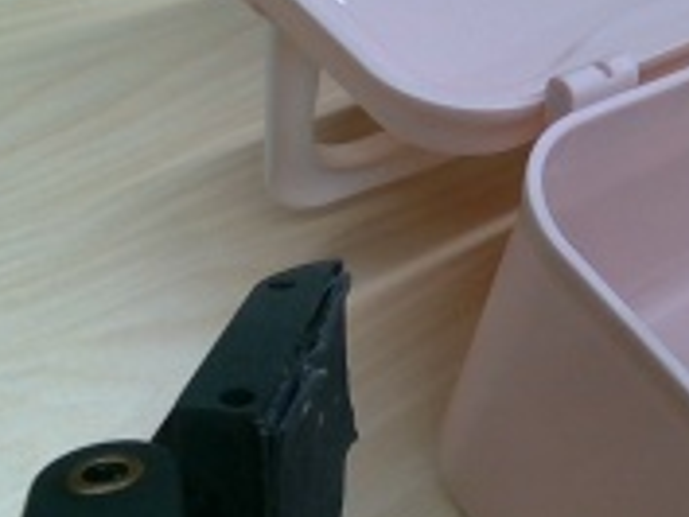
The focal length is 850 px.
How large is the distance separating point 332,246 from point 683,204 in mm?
121

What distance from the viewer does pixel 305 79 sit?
242 millimetres

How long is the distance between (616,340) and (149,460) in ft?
0.318

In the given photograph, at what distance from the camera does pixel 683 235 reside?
0.265 m

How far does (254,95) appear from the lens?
0.343m

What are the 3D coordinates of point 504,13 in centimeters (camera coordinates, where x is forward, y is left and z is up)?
(24.4, -4.7, 7.2)

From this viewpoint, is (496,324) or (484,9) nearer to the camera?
(496,324)

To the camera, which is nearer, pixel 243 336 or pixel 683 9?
pixel 243 336

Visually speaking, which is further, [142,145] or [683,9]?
[142,145]

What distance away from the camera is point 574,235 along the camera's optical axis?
0.698 ft

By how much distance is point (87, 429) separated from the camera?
254mm

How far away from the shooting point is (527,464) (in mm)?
196

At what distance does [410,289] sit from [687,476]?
15.7 cm

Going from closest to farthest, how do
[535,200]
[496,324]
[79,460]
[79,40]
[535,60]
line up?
[79,460] < [535,200] < [496,324] < [535,60] < [79,40]

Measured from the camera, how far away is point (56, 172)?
1.019 feet

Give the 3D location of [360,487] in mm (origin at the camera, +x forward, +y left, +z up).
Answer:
(249, -5, -68)

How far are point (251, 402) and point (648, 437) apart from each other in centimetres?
10.0

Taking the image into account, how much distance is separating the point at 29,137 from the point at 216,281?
9.0 centimetres

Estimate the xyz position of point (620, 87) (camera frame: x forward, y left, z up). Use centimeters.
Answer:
(17.4, -5.9, 3.6)

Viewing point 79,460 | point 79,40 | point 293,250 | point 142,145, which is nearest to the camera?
point 79,460

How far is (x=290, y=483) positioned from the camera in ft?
0.254

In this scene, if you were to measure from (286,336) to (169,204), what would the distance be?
22.8cm

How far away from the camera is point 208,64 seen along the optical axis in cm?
35.1
